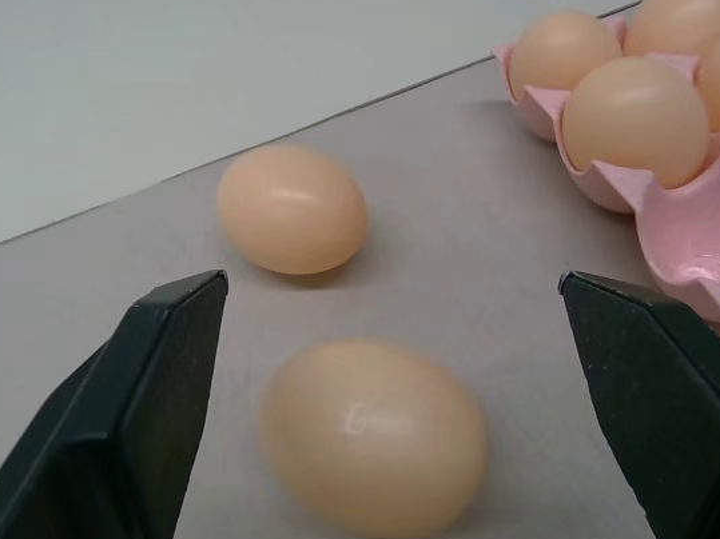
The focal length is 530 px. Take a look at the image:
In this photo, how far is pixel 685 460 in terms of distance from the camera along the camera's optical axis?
0.224 ft

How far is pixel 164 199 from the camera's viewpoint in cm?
19.9

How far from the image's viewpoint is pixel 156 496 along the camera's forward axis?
67mm

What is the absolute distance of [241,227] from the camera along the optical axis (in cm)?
15.4

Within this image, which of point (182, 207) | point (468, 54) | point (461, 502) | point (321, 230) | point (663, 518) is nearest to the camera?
point (663, 518)

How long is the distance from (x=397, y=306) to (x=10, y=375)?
115 mm

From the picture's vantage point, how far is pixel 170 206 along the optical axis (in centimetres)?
19.6

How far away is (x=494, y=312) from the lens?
15.5cm

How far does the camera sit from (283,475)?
108 millimetres

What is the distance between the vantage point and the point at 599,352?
0.091 m

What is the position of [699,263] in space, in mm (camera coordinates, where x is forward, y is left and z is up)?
(150, -96, 2)

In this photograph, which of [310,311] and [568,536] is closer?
[568,536]

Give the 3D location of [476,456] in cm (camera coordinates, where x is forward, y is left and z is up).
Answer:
(10.9, -2.4, -3.9)

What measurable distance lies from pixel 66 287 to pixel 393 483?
0.430 ft

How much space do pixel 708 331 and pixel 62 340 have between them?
0.163 meters

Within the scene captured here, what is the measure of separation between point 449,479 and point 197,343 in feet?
0.185

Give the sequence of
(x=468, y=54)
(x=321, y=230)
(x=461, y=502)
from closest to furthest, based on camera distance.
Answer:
1. (x=461, y=502)
2. (x=321, y=230)
3. (x=468, y=54)

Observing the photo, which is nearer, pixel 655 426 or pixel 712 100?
pixel 655 426

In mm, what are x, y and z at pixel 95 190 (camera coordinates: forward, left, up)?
(206, 106, 32)

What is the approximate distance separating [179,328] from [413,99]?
190 millimetres

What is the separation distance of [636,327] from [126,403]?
72 millimetres

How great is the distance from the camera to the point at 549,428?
12.9cm
